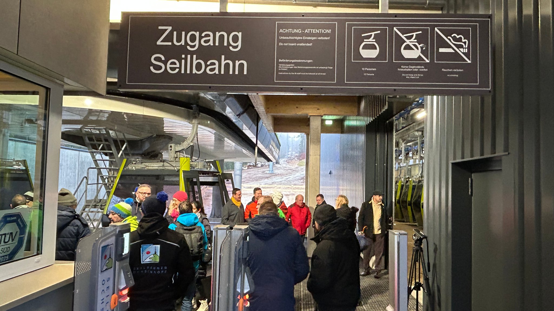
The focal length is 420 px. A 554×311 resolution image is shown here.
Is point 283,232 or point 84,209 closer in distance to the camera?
point 283,232

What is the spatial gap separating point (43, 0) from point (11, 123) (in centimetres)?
82

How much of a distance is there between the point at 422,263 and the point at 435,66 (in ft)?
8.89

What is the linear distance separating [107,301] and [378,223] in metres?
5.93

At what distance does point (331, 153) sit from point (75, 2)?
635 inches

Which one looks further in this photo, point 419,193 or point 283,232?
point 419,193

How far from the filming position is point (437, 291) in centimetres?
460

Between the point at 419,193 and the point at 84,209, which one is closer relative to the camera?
the point at 419,193

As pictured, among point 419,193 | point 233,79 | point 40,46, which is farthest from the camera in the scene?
point 419,193

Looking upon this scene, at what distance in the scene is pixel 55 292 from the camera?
2.65m

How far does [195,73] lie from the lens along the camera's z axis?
9.95ft

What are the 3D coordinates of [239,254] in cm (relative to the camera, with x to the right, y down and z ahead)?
(-29, 77, 322)

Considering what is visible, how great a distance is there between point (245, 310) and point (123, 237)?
1.09 meters

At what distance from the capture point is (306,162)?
16.2m

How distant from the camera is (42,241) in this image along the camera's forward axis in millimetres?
2971

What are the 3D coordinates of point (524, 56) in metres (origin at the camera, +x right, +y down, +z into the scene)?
(1.78, -0.72, 2.99)

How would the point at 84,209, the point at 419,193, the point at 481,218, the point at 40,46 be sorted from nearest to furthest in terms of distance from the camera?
the point at 40,46
the point at 481,218
the point at 419,193
the point at 84,209

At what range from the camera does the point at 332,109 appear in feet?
32.6

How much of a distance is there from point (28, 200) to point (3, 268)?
49cm

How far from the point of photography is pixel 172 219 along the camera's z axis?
5.63 m

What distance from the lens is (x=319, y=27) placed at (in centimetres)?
305

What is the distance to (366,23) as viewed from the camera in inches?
119

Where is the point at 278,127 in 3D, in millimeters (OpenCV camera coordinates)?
(40, -912, 13602)
